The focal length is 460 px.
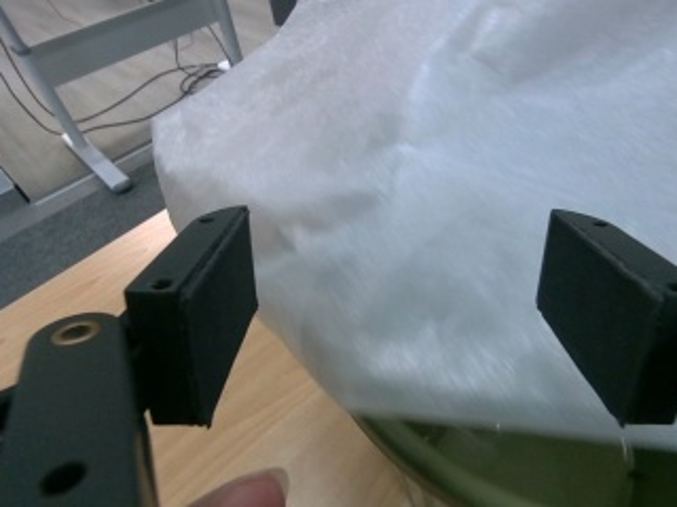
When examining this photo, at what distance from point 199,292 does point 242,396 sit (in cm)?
30.6

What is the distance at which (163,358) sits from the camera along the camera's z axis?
0.259ft

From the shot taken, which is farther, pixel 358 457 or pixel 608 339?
pixel 358 457

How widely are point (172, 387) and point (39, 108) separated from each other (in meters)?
2.471

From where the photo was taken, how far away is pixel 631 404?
0.248 ft

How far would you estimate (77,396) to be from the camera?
61mm

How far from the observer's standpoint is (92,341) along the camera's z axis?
71 mm

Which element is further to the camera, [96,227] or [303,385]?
[96,227]

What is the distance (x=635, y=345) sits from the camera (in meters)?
0.074

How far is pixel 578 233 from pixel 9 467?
0.312ft

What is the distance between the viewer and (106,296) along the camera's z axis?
45.4cm

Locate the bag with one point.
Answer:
(432, 212)

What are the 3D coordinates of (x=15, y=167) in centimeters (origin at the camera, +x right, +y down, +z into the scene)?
(-119.3, -31.9, 178.5)

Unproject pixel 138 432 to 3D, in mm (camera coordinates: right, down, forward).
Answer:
(-24, 22, 57)

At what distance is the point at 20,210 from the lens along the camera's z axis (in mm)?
1587

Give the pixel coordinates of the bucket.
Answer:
[474, 467]

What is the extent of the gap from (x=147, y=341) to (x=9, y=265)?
1.650 meters

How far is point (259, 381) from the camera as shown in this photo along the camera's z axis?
0.370 m

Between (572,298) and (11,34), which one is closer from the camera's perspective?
(572,298)
